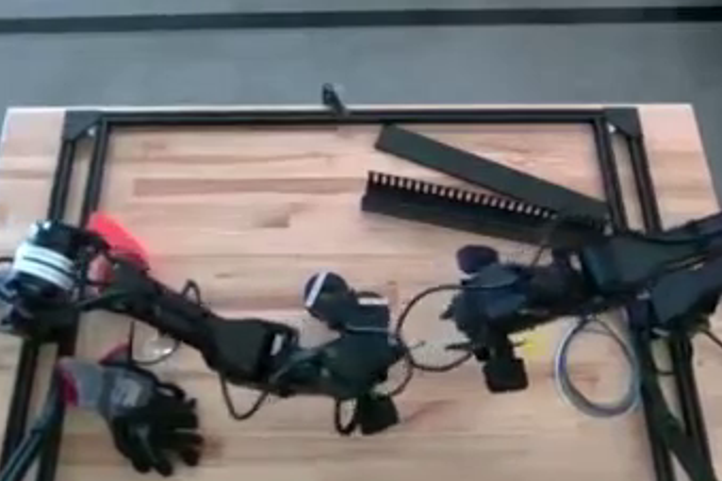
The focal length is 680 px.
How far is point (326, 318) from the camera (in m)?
0.938
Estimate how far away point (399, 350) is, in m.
0.943
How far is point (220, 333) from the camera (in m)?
0.769
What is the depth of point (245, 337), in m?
0.788
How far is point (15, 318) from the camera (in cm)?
88.5
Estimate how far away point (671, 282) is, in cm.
89.2
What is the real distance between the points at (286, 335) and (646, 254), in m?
0.418
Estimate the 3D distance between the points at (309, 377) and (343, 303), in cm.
16.3
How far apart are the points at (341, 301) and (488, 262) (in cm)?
20.1
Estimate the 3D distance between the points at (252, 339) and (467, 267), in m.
0.288
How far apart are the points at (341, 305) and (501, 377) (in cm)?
22.7
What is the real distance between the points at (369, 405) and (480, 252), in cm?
24.1
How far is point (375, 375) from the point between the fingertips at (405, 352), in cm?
8.6
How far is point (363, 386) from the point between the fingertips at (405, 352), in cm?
9.9
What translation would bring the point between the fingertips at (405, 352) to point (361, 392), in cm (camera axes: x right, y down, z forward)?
-6.5, 3.8, -7.0
